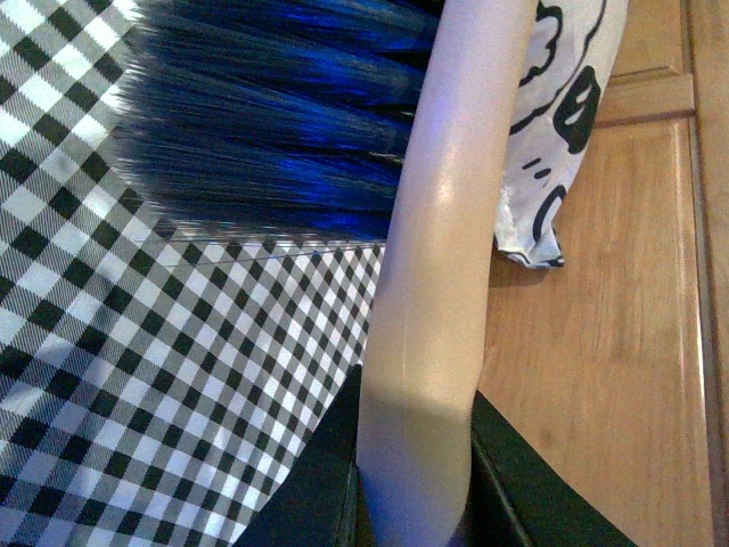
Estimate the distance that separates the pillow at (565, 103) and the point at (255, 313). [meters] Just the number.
0.342
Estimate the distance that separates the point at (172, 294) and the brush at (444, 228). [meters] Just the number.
0.187
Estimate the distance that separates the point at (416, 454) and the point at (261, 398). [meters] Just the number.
0.229
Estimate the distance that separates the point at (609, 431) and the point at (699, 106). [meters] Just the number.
0.392
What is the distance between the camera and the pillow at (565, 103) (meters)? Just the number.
0.416
